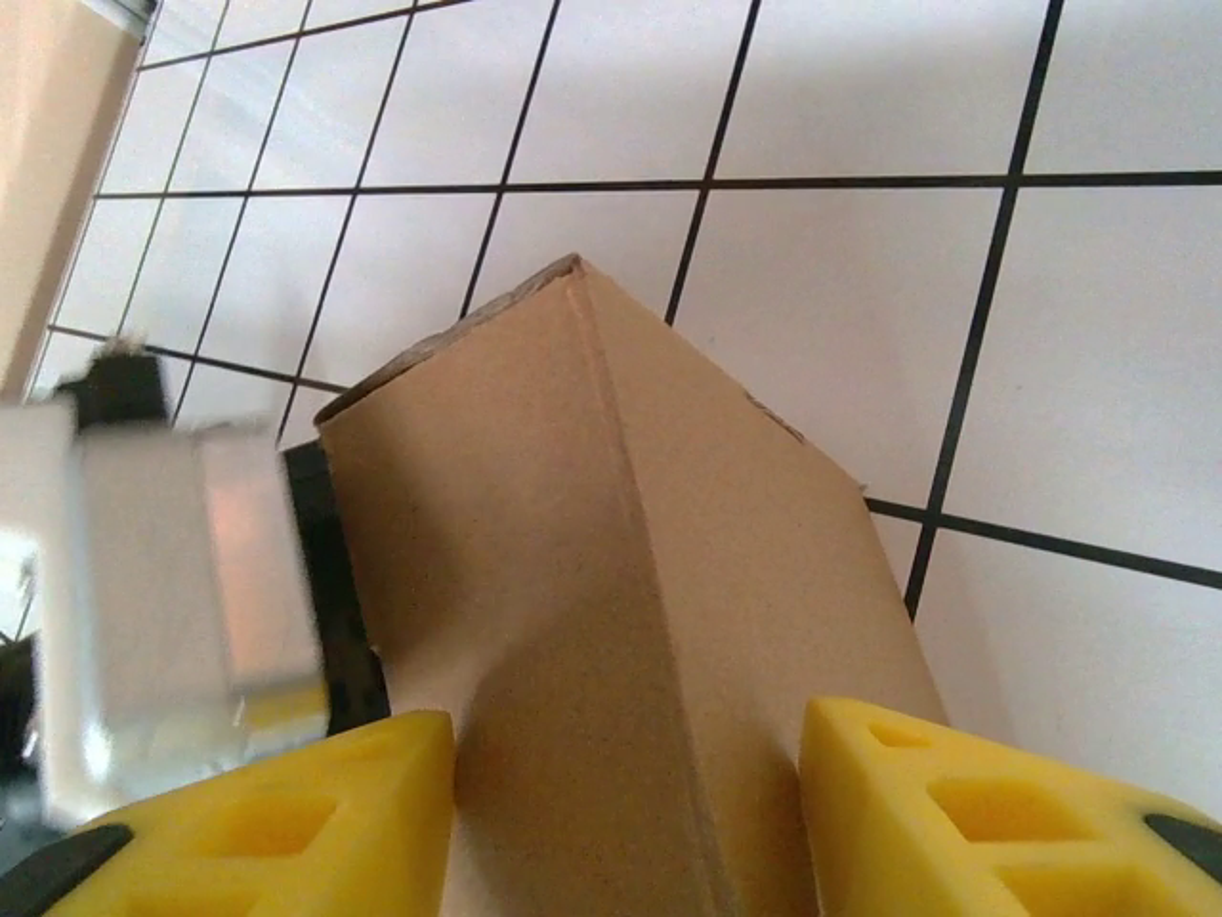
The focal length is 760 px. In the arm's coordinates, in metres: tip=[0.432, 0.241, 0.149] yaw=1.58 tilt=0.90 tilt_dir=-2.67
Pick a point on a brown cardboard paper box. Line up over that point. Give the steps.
Brown cardboard paper box: at (613, 564)
Going straight down, the gripper lands at: (627, 744)
Error right in the picture ≈ 0.005 m
Error up in the picture ≈ 0.020 m
Picture right, in the arm's axes = (cos(yaw), sin(yaw)) = (cos(1.58), sin(1.58)) = (-0.009, 1.000)
Picture up, in the arm's axes = (-sin(yaw), cos(yaw)) = (-1.000, -0.009)
Move = error right × picture right + error up × picture up = 0.005 × (-0.009, 1.000) + 0.020 × (-1.000, -0.009) = (-0.020, 0.005) m
New position = tip + move = (0.432, 0.241) + (-0.020, 0.005) = (0.412, 0.246) m
Distance to move = √((-0.020)² + 0.005²) = 0.021 m
Lined up before the move (within 0.02 m)? 0.021 ≥ 0.02, so no
